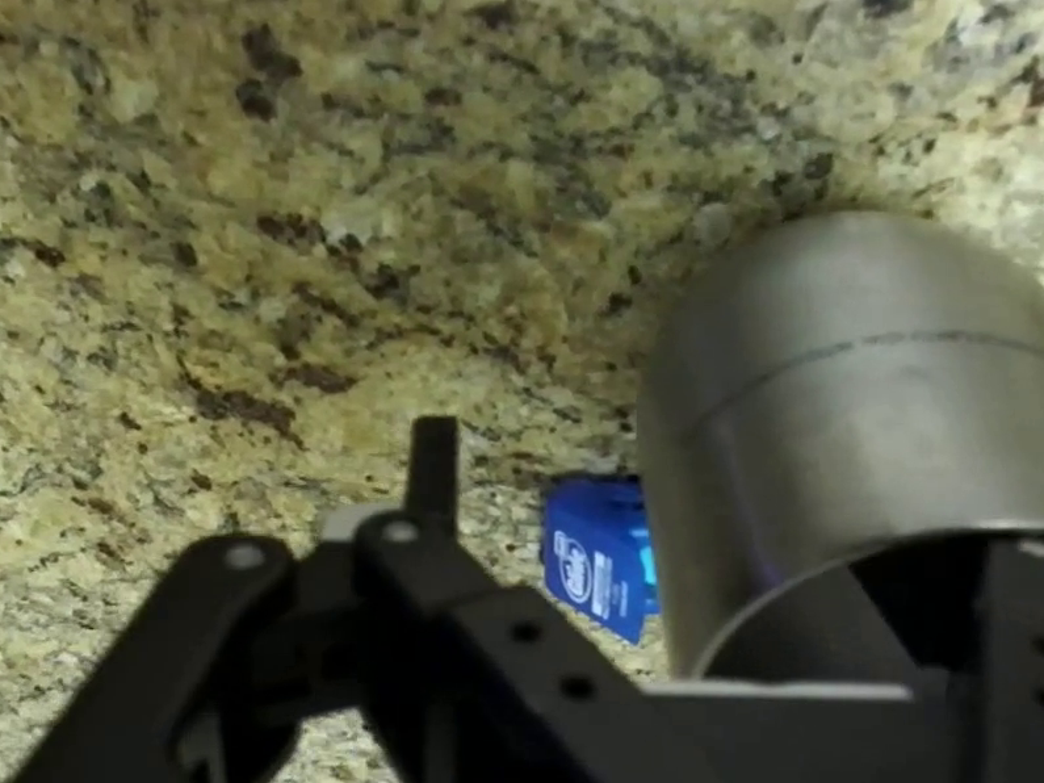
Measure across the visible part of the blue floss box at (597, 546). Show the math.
True size ≈ 4.2 cm
Opposite edges: (590, 475), (605, 627)
Apparent size = √((605 - 590)² + (627 - 475)²) = 153 px
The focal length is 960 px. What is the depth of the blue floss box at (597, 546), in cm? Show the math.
Distance from the camera = focal length × true size / apparent size = 960 × 4.2 / 153 = 26.4 cm
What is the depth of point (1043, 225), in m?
0.21
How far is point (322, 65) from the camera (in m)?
0.21
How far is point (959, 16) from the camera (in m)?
0.19
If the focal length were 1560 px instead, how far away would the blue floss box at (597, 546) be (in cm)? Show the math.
Distance from the camera = focal length × true size / apparent size = 1560 × 4.2 / 153 = 42.8 cm
